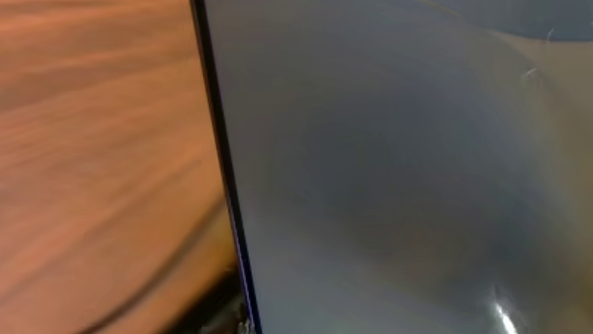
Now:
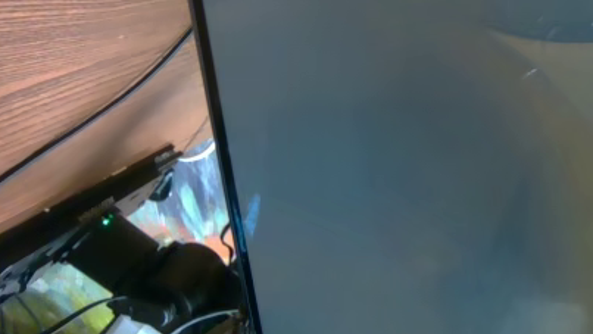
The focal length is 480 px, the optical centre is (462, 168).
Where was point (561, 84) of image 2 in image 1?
moved
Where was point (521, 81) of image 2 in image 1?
moved
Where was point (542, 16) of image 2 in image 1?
moved
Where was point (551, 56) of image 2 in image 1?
moved
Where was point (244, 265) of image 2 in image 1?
on the gripper
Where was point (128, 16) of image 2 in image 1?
hidden
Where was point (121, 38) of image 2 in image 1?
hidden
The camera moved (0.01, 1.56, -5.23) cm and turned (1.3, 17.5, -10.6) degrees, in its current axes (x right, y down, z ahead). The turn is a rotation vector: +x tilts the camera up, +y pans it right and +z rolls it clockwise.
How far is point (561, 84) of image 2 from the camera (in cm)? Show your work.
In image 1: it moved, so can't triangulate
Estimated depth: about 6.8 cm
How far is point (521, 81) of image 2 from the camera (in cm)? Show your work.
In image 1: it moved, so can't triangulate
Estimated depth: about 6.8 cm
